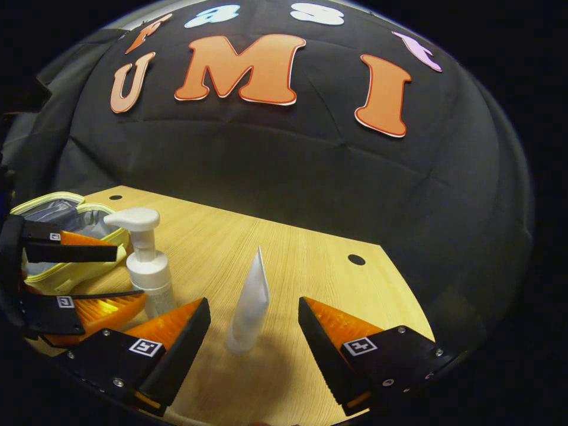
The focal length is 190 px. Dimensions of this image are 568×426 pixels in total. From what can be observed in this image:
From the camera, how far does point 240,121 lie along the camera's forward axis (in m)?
0.45

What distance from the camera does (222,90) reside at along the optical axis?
0.40 meters

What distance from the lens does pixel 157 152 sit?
504 mm

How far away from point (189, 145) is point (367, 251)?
65.8cm

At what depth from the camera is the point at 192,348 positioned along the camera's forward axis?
0.08 m

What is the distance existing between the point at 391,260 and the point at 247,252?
0.54m

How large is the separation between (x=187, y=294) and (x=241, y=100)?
52.4cm

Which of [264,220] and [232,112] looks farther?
[264,220]

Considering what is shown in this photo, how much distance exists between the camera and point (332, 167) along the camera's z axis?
19.38 inches

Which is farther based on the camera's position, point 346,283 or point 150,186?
point 150,186

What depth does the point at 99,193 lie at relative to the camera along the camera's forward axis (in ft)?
1.56

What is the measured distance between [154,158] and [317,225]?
1.974ft

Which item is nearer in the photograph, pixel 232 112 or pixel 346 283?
pixel 346 283

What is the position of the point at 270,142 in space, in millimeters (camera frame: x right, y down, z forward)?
(-29, -211, 474)

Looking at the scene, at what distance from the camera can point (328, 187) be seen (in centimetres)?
52.4

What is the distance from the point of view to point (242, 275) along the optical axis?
0.34 meters

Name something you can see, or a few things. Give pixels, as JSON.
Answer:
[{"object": "small suitcase", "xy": [74, 274]}, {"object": "upright white tube", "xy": [249, 305]}]

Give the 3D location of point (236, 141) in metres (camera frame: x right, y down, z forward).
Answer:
(-0.124, -0.224, 0.478)
